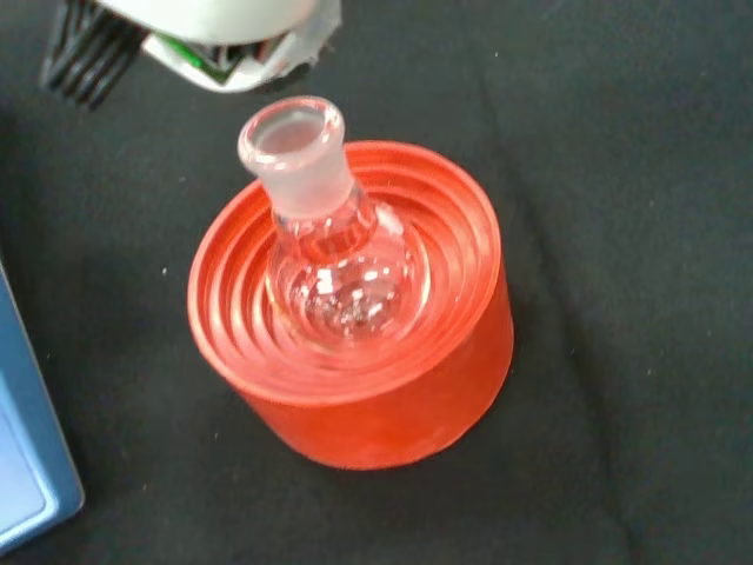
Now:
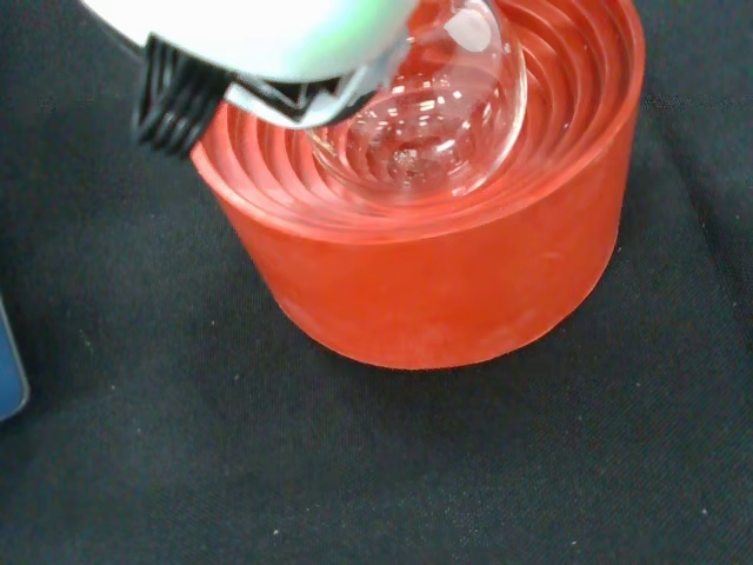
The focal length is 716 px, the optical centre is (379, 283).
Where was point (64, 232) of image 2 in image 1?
[101, 361]
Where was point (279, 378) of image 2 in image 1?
[266, 477]
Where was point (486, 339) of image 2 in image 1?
[410, 448]
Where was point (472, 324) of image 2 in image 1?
[398, 441]
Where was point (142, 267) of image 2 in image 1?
[162, 390]
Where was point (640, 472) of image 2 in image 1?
[519, 542]
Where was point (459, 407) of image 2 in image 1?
[395, 496]
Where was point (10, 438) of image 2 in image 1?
[72, 528]
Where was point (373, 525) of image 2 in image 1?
out of view
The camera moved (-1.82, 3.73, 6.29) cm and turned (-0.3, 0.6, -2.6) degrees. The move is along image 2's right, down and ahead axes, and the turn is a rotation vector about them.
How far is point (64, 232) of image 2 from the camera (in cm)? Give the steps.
Match in image 1: (101, 361)
Lens distortion: small
With the camera's turn undone = (101, 361) rotated by (0.3, -0.6, 2.6) degrees = (89, 345)
Shift in y = 345 - 232 = 113 px
Pixels from centre = 345 - 283 = 62 px
Depth = (focal length * move down - pixels from centre * move ahead) / shift = (716 * 3.73 - 62 * 6.29) / 113 = (2670.68 - 389.98) / 113 = 2280.7 / 113 = 20.2 cm
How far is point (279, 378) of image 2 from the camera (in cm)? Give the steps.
Match in image 1: (266, 477)
Lens distortion: small
With the camera's turn undone = (266, 477) rotated by (0.3, -0.6, 2.6) degrees = (250, 468)
Shift in y = 468 - 378 = 90 px
Pixels from centre = 468 - 283 = 185 px
Depth = (focal length * move down - pixels from centre * move ahead) / shift = (716 * 3.73 - 185 * 6.29) / 90 = (2670.68 - 1163.65) / 90 = 1507.03 / 90 = 16.7 cm
